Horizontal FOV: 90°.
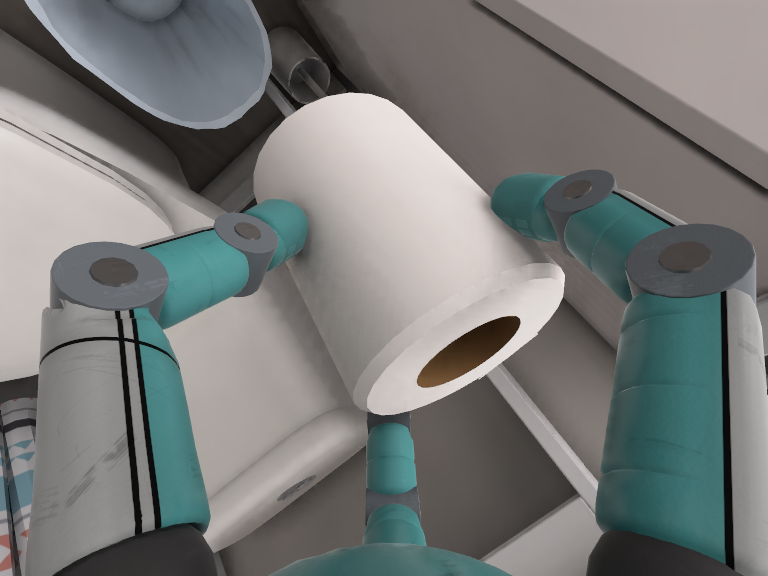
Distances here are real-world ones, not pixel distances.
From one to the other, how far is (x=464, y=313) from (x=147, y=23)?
849 mm

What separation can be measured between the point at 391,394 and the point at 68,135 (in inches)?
18.67

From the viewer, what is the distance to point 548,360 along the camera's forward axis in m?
0.595

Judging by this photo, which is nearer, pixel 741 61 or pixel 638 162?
pixel 741 61

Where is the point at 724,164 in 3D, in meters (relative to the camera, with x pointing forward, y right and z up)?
(0.173, 0.153, 0.056)

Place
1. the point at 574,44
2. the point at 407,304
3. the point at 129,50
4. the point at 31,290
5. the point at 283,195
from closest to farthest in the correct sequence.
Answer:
1. the point at 407,304
2. the point at 283,195
3. the point at 574,44
4. the point at 31,290
5. the point at 129,50

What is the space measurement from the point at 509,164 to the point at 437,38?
0.137m

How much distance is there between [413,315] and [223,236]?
4.9 centimetres

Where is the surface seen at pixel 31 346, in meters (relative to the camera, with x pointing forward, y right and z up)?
(0.499, -0.458, -0.076)

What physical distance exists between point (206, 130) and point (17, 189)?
0.584 meters

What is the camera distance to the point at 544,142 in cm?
29.7

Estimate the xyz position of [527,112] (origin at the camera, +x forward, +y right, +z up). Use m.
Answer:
(0.286, 0.107, 0.131)

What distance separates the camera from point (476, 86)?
13.01 inches

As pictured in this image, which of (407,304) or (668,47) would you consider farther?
(668,47)

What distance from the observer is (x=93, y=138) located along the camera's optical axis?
1.432 feet

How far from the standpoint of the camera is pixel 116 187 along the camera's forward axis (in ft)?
1.368

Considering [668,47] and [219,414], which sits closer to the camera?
[668,47]

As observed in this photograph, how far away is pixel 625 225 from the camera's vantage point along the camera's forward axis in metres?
0.077

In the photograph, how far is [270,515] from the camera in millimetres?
627

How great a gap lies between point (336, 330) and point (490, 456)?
569 millimetres

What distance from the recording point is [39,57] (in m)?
0.630

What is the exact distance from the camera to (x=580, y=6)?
19.8 cm

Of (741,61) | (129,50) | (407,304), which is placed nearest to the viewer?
(407,304)
